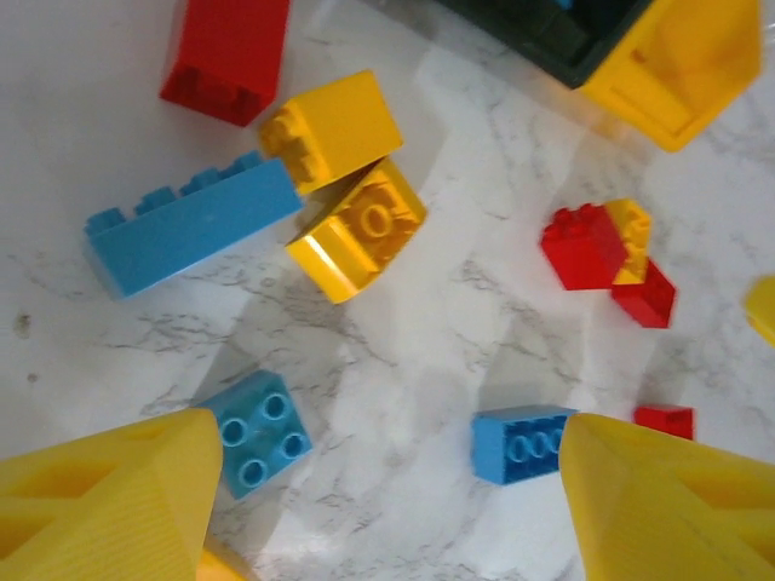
Prompt: Within 0.04m, is the end effector aimed at the light-blue lego @ 257,433?
A) No
B) Yes
Response: A

Prompt: What's the forward offset of the long blue lego @ 188,223 from the fingertips along the tool axis?
A) 0.062m
B) 0.030m
Response: A

Prompt: The long blue lego @ 188,223 — how much sideways and how much up or down to line up?
A) 0.061m left, then 0.021m up
B) 0.061m right, then 0.021m down
C) 0.061m right, then 0.021m up
D) 0.061m left, then 0.021m down
Response: A

Prompt: Is the light-blue lego @ 257,433 still farther away than 0.03m along the line the tool tip is pointing?
A) Yes
B) No
Response: A

